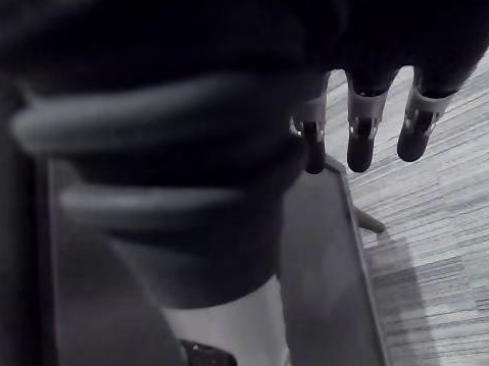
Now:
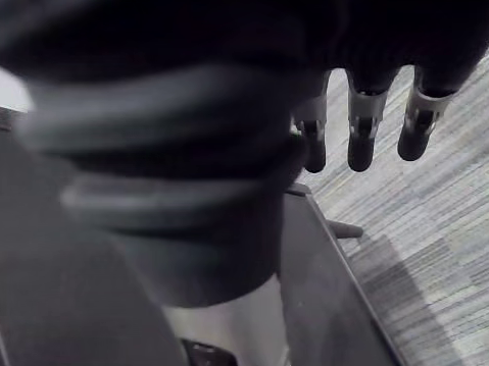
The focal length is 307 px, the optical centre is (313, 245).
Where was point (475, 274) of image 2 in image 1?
[481, 300]
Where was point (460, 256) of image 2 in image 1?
[473, 278]
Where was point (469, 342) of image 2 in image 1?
[456, 362]
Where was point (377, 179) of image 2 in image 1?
[412, 183]
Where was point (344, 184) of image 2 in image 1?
[379, 179]
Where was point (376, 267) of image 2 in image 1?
[387, 267]
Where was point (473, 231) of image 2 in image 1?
out of view
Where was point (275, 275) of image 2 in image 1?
on the gripper
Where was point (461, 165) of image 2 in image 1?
out of view
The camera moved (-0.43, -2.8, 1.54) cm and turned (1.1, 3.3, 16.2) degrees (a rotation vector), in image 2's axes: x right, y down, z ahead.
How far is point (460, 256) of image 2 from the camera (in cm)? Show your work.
Match in image 1: (473, 278)
Lens distortion: small
Without the rotation = (473, 278) rotated by (-1.1, -3.3, -16.2) degrees = (455, 241)
Disparity in y = 241 - 256 = -15 px
Pixels from centre = 241 - 245 = -4 px
Depth = (focal length * move down - pixels from centre * move ahead) / disparity = (307 * (-2.8) - (-4) * 1.54) / (-15) = (-859.6 - (-6.16)) / (-15) = -853.44 / (-15) = 56.9 cm
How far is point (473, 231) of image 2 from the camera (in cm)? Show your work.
Match in image 1: out of view, so can't triangulate
Depth: about 56.8 cm
